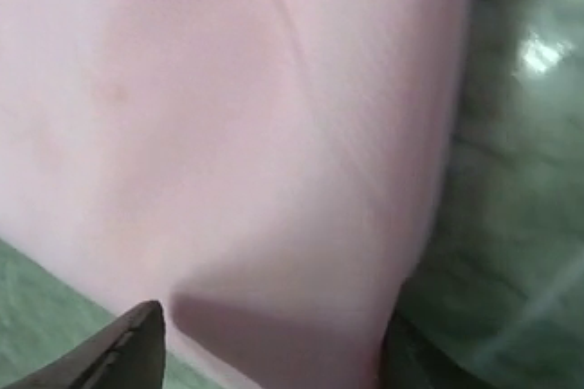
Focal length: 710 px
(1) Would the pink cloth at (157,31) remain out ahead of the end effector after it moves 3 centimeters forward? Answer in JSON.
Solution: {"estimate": true}
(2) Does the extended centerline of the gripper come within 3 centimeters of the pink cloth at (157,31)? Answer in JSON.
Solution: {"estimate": false}
